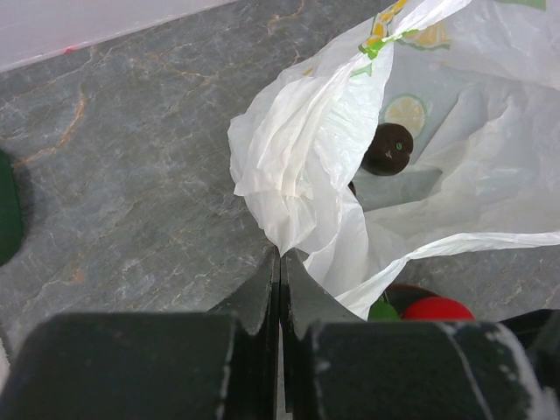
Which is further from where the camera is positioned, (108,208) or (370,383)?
(108,208)

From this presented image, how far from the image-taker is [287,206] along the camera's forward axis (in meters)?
0.141

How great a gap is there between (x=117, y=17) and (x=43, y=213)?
25.5 centimetres

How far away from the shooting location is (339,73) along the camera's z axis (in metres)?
0.187

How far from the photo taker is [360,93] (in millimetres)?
204

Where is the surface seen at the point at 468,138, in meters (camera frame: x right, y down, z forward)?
(0.224, -0.088, 0.415)

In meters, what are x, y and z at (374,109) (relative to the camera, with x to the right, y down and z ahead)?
(0.055, -0.062, 0.211)

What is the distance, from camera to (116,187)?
0.398m

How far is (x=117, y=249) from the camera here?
1.262ft

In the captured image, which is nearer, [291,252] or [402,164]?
[291,252]

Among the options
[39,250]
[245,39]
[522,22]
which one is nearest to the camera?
[522,22]

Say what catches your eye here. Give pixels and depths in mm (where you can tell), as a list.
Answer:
- plastic bag [297,157]
- dark purple-brown fruit [389,149]: 396 mm

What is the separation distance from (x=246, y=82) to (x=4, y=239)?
1.072 ft

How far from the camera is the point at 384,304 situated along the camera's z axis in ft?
1.179

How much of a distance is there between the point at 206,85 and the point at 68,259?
264mm

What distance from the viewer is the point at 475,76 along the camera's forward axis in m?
0.400

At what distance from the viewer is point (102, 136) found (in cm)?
40.8

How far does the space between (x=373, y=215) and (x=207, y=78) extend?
274 millimetres
